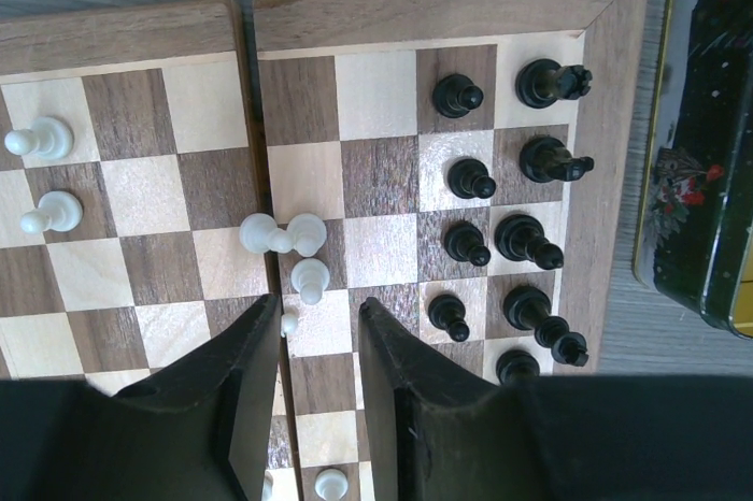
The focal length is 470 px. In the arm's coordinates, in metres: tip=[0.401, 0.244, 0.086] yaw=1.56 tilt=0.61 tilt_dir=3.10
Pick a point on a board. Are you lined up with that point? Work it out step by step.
Board: pixel (358, 48)
Where the gripper would land if lowered straight down: (315, 265)
Gap right in the image ≈ 0.016 m
Gap up in the image ≈ 0.082 m
Image right, in the arm's axes = (cos(yaw), sin(yaw)) = (cos(1.56), sin(1.56)) = (0.011, 1.000)
Image up, in the arm's axes = (-sin(yaw), cos(yaw)) = (-1.000, 0.011)
Move = gap right * image right + gap up * image up = 0.016 * (0.011, 1.000) + 0.082 * (-1.000, 0.011) = (-0.082, 0.017) m
Target = tip + move = (0.401, 0.244) + (-0.082, 0.017) = (0.319, 0.261) m
Length of the move = sqrt((-0.082)^2 + 0.017^2) = 0.084 m
Lined up (within 0.02 m)? 0.084 >= 0.02, so no
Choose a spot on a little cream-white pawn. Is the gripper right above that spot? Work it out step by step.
Little cream-white pawn: pixel (310, 275)
Where the gripper would land if lowered straight down: (315, 265)
Gap right in the image ≈ -0.002 m
Gap up in the image ≈ -0.004 m
Image right, in the arm's axes = (cos(yaw), sin(yaw)) = (cos(1.56), sin(1.56)) = (0.011, 1.000)
Image up, in the arm's axes = (-sin(yaw), cos(yaw)) = (-1.000, 0.011)
Move = gap right * image right + gap up * image up = -0.002 * (0.011, 1.000) + (-0.004) * (-1.000, 0.011) = (0.004, -0.002) m
Target = tip + move = (0.401, 0.244) + (0.004, -0.002) = (0.405, 0.242) m
Length of the move = sqrt(0.004^2 + (-0.002)^2) = 0.004 m
Lined up (within 0.02 m)? 0.004 < 0.02, so yes
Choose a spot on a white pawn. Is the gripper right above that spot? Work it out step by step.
White pawn: pixel (44, 141)
Where the gripper would land if lowered straight down: (315, 265)
Gap right in the image ≈ -0.097 m
Gap up in the image ≈ 0.050 m
Image right, in the arm's axes = (cos(yaw), sin(yaw)) = (cos(1.56), sin(1.56)) = (0.011, 1.000)
Image up, in the arm's axes = (-sin(yaw), cos(yaw)) = (-1.000, 0.011)
Move = gap right * image right + gap up * image up = -0.097 * (0.011, 1.000) + 0.050 * (-1.000, 0.011) = (-0.051, -0.096) m
Target = tip + move = (0.401, 0.244) + (-0.051, -0.096) = (0.350, 0.148) m
Length of the move = sqrt((-0.051)^2 + (-0.096)^2) = 0.109 m
Lined up (within 0.02 m)? 0.109 >= 0.02, so no
